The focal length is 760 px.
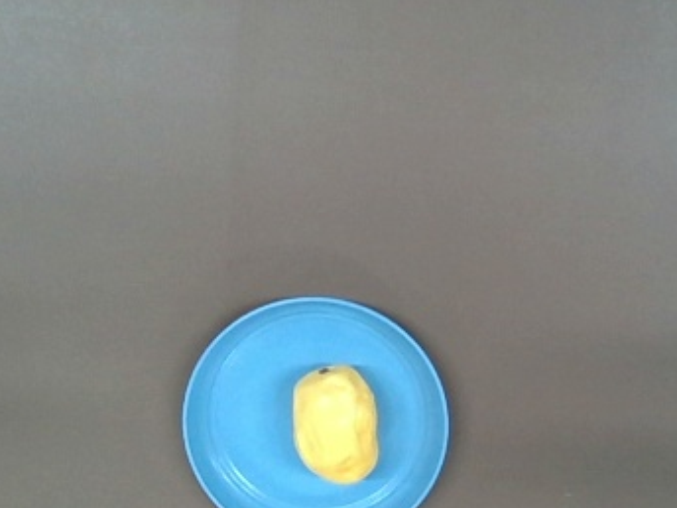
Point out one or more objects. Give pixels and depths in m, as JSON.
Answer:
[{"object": "potato", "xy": [333, 424], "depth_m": 0.536}]

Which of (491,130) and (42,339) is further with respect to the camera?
(42,339)

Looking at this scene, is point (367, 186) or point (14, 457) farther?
point (14, 457)

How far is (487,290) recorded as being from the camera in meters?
0.566

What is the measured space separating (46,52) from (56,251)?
0.143 meters

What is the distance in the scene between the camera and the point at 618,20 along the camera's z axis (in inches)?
21.14

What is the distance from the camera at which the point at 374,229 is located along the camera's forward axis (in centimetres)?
56.5

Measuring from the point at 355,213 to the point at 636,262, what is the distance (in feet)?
0.696

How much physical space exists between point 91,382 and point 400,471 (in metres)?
0.249

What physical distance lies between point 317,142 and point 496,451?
27.3 cm

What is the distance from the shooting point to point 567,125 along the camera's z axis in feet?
1.797

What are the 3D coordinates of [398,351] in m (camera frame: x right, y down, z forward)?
(0.045, 0.073, 0.563)

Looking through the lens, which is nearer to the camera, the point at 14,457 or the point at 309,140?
the point at 309,140

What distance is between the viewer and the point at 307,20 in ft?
1.803

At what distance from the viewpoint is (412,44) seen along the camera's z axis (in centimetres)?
54.7

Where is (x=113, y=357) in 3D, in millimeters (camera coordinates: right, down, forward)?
(-173, 80, 589)

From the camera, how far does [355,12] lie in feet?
1.794

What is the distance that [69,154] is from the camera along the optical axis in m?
0.571
